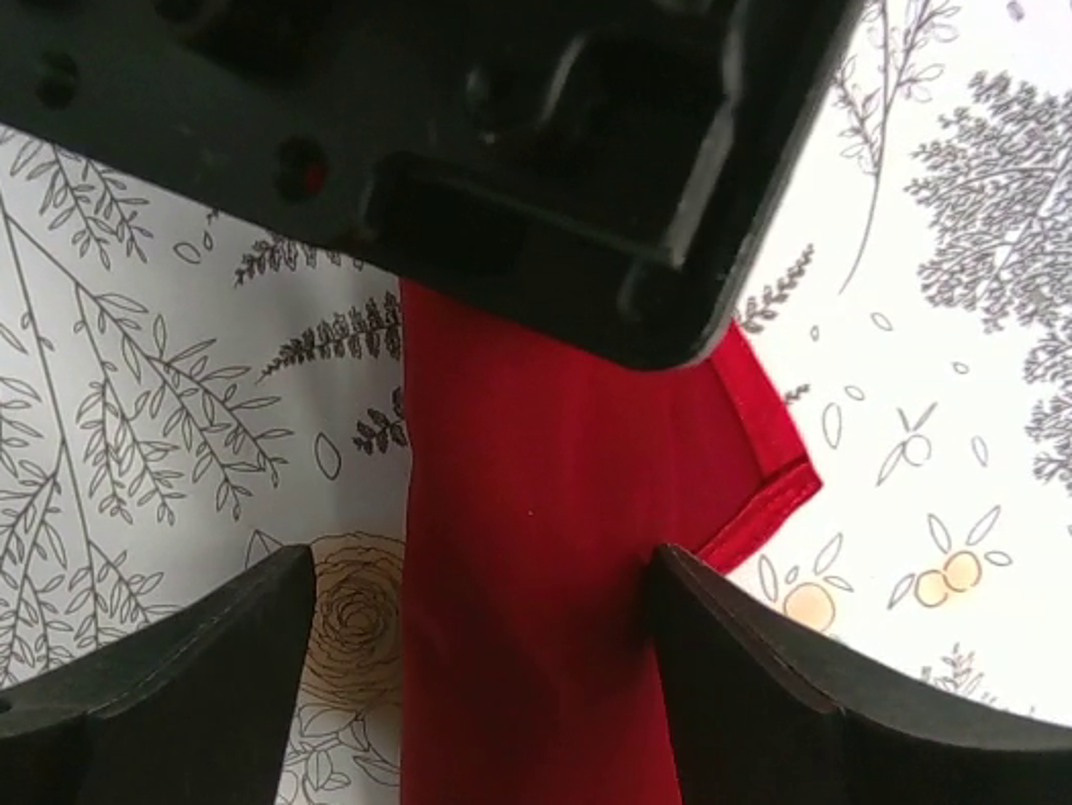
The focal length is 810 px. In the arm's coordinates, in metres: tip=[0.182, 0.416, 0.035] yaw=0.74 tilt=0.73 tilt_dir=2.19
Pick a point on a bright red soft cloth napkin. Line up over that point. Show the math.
Bright red soft cloth napkin: at (564, 462)
Spot straight below the gripper: (479, 565)
Error right in the image ~ 0.013 m
Error up in the image ~ 0.020 m
Image right, in the arm's axes = (cos(yaw), sin(yaw)) = (cos(0.74), sin(0.74)) = (0.738, 0.674)
Image up, in the arm's axes = (-sin(yaw), cos(yaw)) = (-0.674, 0.738)
Move = error right * image right + error up * image up = 0.013 * (0.738, 0.674) + 0.020 * (-0.674, 0.738) = (-0.004, 0.024) m
Goal = tip + move = (0.182, 0.416) + (-0.004, 0.024) = (0.178, 0.440) m
Distance to move = sqrt((-0.004)**2 + 0.024**2) = 0.024 m
Already lined up (within 0.02 m)? 0.024 >= 0.02, so no
